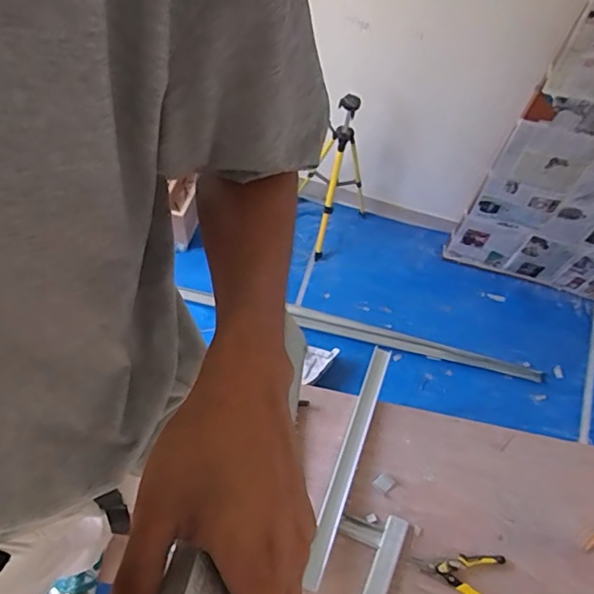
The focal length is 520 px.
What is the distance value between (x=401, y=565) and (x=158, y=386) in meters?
1.106

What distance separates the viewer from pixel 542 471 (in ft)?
4.628

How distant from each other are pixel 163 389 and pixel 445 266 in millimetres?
2421

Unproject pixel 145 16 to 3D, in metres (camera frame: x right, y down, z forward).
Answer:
(-0.068, -0.124, 0.234)

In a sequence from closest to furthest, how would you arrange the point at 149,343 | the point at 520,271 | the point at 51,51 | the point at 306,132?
1. the point at 51,51
2. the point at 306,132
3. the point at 149,343
4. the point at 520,271

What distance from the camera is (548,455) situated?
1421 millimetres

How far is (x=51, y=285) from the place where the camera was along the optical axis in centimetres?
29.6

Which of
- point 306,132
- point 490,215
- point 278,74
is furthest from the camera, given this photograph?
point 490,215

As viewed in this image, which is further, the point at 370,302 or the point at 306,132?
the point at 370,302

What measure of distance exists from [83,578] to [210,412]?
1.171 m

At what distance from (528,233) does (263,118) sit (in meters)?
2.359

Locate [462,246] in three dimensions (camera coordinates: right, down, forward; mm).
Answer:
(805, -243, 2576)

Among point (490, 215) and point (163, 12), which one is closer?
point (163, 12)

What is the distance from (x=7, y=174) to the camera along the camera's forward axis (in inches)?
9.35

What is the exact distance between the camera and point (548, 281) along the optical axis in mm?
2532

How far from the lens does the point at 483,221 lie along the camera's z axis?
93.49 inches

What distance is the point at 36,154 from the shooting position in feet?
0.790

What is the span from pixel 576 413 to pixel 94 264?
7.989 ft

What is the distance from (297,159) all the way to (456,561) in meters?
1.265

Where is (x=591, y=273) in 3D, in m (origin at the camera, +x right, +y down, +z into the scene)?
(1.334, -0.103, 2.407)

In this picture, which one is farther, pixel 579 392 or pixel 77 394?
pixel 579 392

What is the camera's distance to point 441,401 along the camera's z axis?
228.5 centimetres

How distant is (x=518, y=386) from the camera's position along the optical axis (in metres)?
2.316
